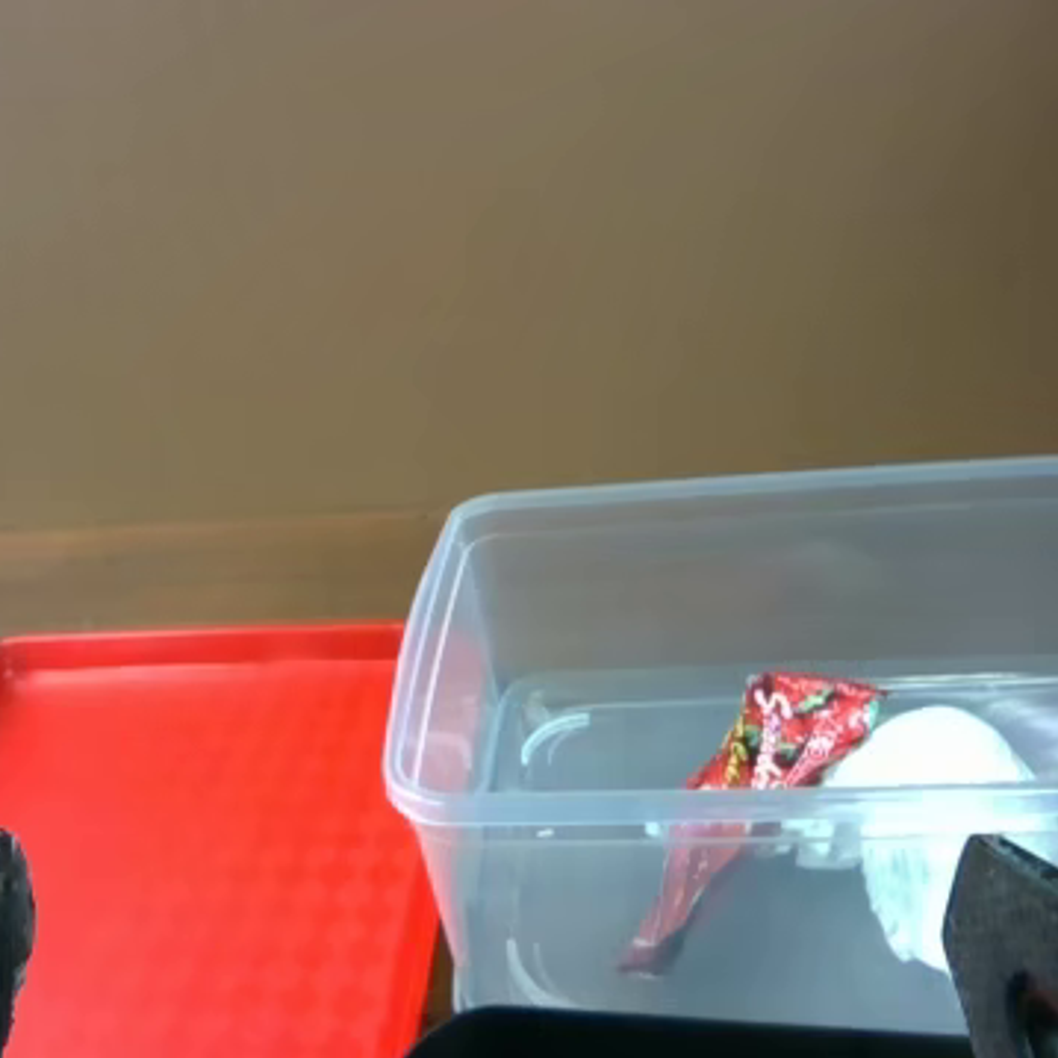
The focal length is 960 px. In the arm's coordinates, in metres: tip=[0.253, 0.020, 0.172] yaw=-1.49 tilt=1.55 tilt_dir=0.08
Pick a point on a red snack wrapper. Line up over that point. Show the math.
Red snack wrapper: at (808, 711)
Going straight down, the gripper lands: below the image
Error right in the image ≈ 0.098 m
Error up in the image ≈ 0.212 m
Image right, in the arm's axes = (cos(yaw), sin(yaw)) = (cos(-1.49), sin(-1.49)) = (0.081, -0.997)
Image up, in the arm's axes = (-sin(yaw), cos(yaw)) = (0.997, 0.081)
Move = error right × image right + error up × image up = 0.098 × (0.081, -0.997) + 0.212 × (0.997, 0.081) = (0.219, -0.081) m
Goal = tip + move = (0.253, 0.020) + (0.219, -0.081) = (0.472, -0.061) m
Length of the move = √(0.219² + (-0.081)²) = 0.233 m
Lined up before the move (within 0.02 m)? 0.233 ≥ 0.02, so no
